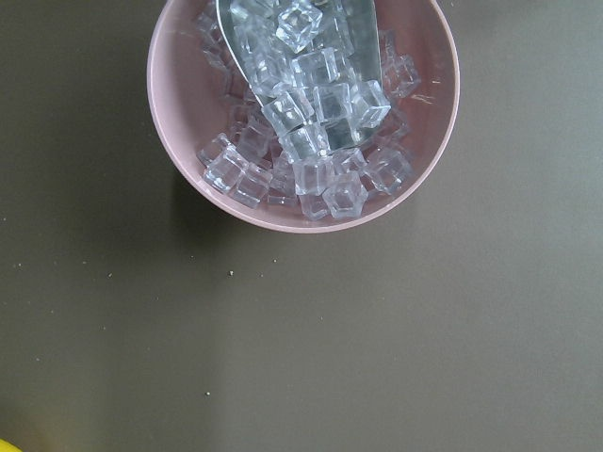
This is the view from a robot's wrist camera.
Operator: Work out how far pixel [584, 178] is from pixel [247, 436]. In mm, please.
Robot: Straight line: 365 mm.
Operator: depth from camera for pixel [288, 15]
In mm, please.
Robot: Roughly 279 mm from the viewpoint.
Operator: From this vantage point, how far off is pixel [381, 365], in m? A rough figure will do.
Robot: Somewhere near 0.36 m.
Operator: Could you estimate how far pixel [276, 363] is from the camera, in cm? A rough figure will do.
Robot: Looks like 36 cm.
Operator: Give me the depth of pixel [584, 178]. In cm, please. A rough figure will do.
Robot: 38 cm from the camera.
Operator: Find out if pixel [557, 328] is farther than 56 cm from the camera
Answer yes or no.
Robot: No
